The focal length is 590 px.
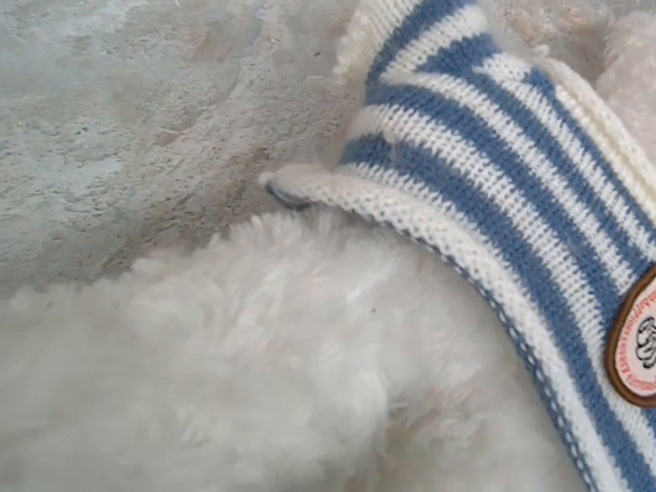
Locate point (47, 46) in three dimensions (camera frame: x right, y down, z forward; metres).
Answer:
(-0.102, -0.072, 0.260)

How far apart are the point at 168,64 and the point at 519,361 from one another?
189mm

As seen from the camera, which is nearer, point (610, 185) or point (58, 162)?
point (610, 185)

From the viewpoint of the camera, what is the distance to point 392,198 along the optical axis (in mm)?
133

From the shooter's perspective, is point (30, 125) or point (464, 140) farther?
point (30, 125)

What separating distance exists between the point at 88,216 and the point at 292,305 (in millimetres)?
124

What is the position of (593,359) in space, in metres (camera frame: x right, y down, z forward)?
(0.067, 0.028, 0.138)

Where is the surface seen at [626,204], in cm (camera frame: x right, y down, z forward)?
(8.2, -1.0, 14.7)

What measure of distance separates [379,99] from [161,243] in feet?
0.371

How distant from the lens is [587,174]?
146 mm

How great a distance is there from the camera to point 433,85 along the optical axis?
0.476 feet

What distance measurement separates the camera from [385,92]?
0.496 feet

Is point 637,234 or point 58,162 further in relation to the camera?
point 58,162

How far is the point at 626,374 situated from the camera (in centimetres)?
13.8

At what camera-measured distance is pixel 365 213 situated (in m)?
0.138

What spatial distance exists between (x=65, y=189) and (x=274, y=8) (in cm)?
11.1

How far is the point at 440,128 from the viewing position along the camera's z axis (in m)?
0.139

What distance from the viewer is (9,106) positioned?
25.0 centimetres

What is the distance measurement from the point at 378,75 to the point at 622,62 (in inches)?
4.13

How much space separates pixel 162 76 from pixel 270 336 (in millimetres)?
156

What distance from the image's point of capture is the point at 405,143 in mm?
140
